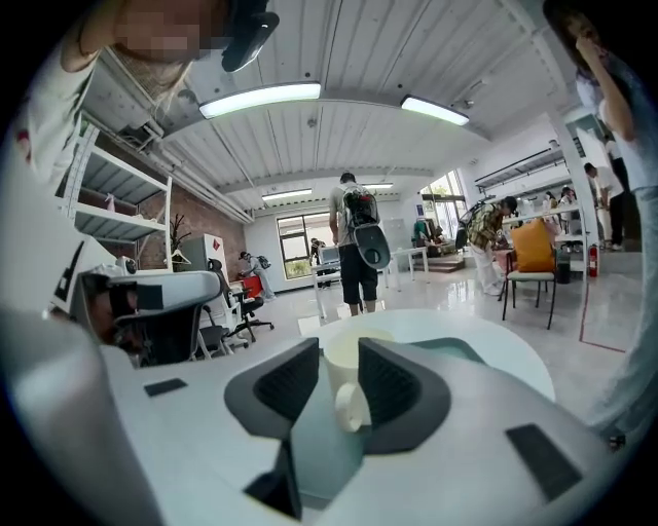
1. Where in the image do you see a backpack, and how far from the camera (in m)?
column 360, row 209, 1.4 m
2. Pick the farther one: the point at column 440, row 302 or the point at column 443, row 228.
The point at column 443, row 228.
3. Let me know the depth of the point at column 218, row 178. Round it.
Approximately 2.5 m.
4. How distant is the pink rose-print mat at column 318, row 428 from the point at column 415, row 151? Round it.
No pink rose-print mat in this image.
